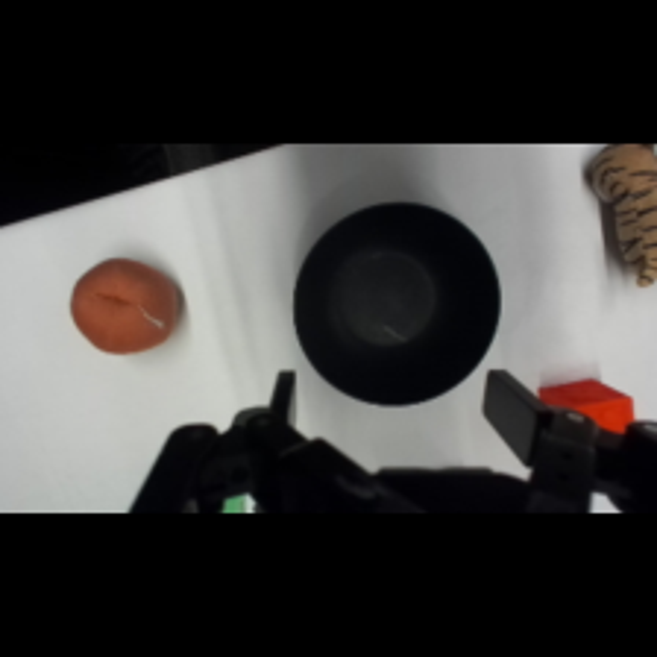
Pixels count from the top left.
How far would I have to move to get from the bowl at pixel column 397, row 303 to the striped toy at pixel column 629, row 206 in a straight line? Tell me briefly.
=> Roughly 20.7 centimetres.
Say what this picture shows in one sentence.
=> A robot gripper is poised over a white surface holding a dark bowl, a round orange-brown item, a red block and a striped object.
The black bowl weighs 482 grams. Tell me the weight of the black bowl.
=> The black bowl weighs 482 grams.
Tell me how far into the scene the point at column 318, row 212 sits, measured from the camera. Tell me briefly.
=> Its depth is about 35.6 centimetres.
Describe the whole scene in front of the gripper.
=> A black bowl sits on a white surface, with a rounded orange-brown object to its left. On the right are a striped tan and black object at the edge of the view and a bright red block partly hidden by the gripper. The dark gripper fingers reach in from the bottom, and a bit of something green shows beneath them.
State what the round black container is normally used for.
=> Holding food or other items
